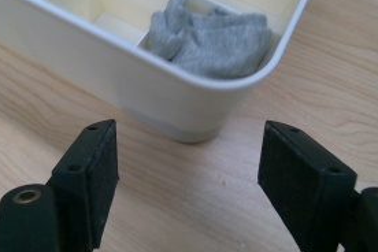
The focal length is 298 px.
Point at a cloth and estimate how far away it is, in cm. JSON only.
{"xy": [211, 36], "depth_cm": 15.5}
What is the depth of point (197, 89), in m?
0.109
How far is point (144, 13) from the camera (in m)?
0.191
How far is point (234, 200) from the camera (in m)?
0.166
